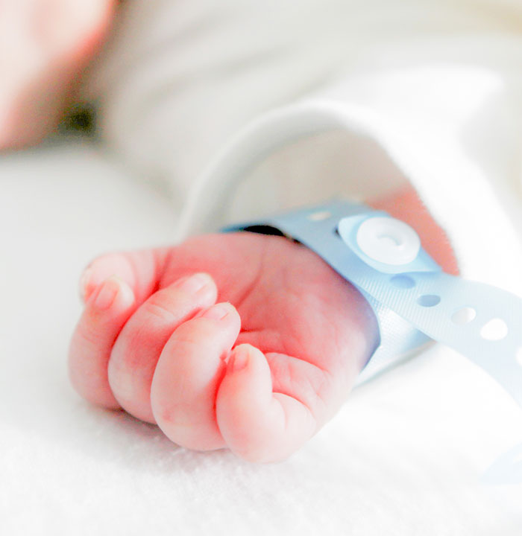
Q1. What depth would a depth sensor at the camera report for the white snap button on band at (388, 240)?
A1. 171 millimeters

Q2. What's the camera's distance to the point at (470, 199)?
A2. 179 millimeters

Q3. what depth is the point at (368, 438) at
A3. 167 millimeters

Q4. Which object has the greater depth, the point at (68, 320) or the point at (341, 189)?
A4. the point at (341, 189)

Q5. Please determine how far apart the white snap button on band at (388, 240) and the point at (470, 199) are.
A5. 20 millimeters

Q6. How far is the point at (368, 438) to the point at (341, 189)?
A6. 69 millimeters

